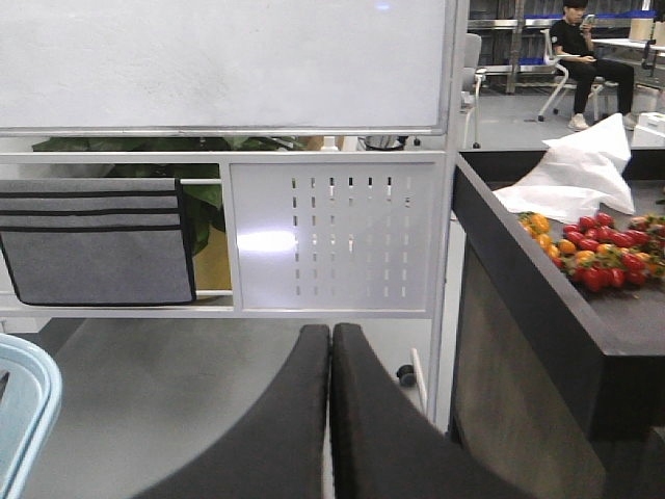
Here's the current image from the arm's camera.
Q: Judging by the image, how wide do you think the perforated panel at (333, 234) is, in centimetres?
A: approximately 43 centimetres
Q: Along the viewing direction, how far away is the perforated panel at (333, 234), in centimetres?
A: approximately 112 centimetres
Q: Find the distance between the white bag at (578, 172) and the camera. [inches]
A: approximately 42 inches
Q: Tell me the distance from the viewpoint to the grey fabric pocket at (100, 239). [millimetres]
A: approximately 1118 millimetres
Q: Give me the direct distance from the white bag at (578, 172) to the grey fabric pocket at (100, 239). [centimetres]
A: approximately 102 centimetres
